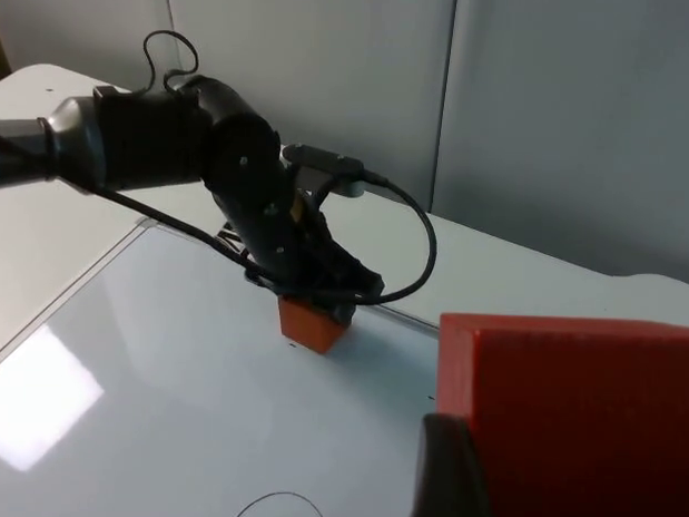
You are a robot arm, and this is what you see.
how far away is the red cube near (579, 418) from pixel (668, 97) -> About 24.1 inches
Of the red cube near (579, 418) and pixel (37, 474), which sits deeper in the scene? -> Pixel (37, 474)
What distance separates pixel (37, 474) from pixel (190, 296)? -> About 8.3 inches
